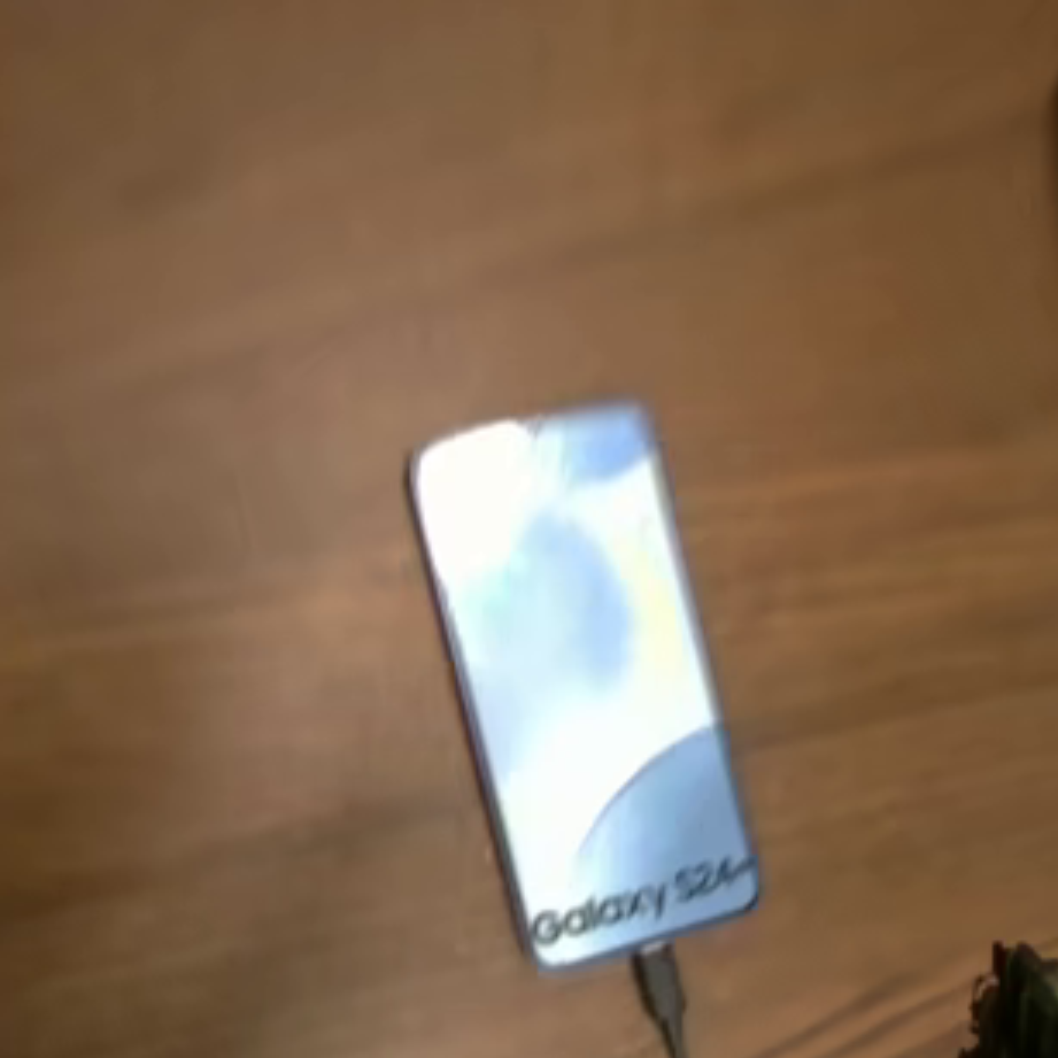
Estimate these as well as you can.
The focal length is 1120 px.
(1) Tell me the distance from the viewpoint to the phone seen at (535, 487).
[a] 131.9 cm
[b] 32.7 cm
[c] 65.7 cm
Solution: b
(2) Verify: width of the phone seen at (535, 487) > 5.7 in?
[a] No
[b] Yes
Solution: a
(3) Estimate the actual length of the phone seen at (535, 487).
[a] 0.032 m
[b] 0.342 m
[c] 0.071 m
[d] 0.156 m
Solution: d
